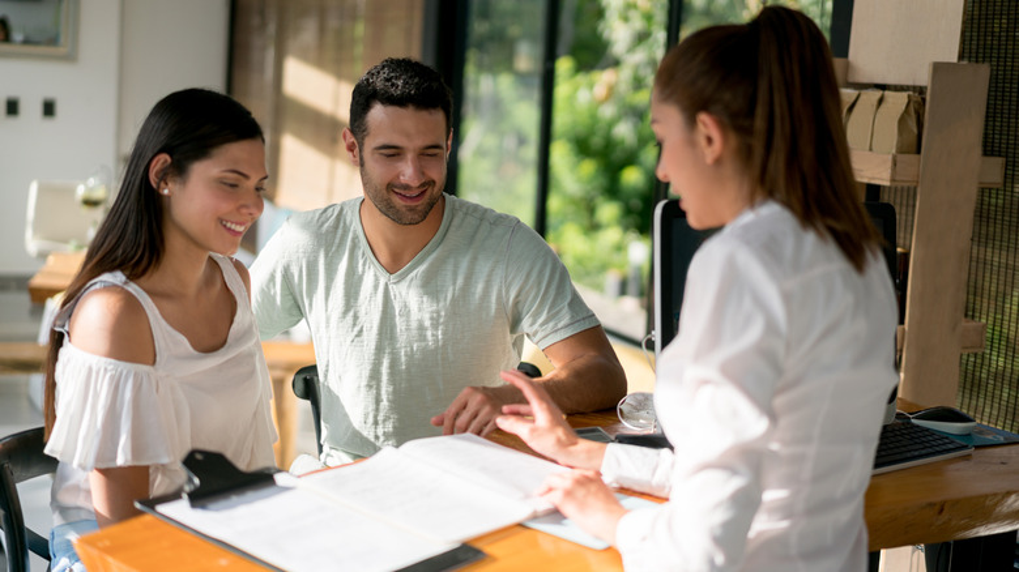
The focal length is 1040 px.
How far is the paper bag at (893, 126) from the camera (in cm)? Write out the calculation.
Endpoints: (894, 91), (894, 154)
True size ≈ 13.2 cm
Apparent size = 154 − 91 = 63 px
Depth = focal length × true size ÷ apparent size = 1040 × 13.2 ÷ 63 = 217.9 cm
